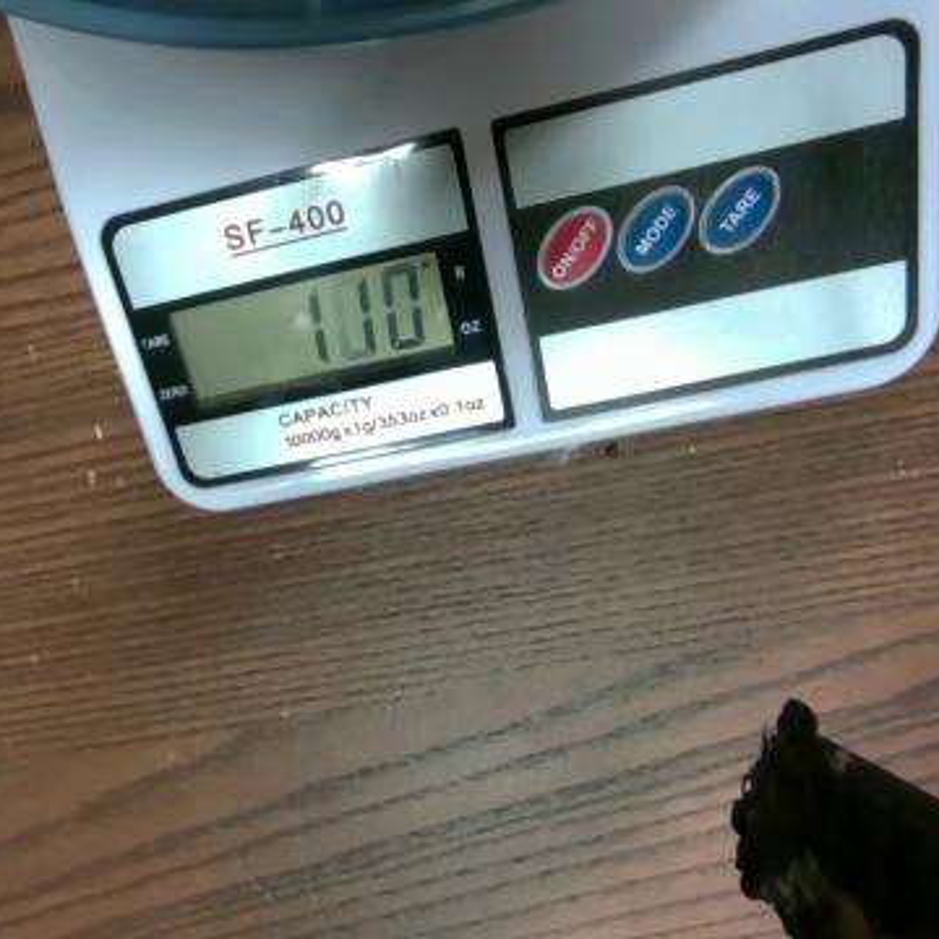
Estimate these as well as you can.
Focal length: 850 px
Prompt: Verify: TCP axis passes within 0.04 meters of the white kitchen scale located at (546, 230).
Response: No

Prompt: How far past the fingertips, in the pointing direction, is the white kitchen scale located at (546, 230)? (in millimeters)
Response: 84 millimeters

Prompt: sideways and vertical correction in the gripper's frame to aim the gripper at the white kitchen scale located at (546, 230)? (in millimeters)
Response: Right: 33 millimeters and up: 44 millimeters

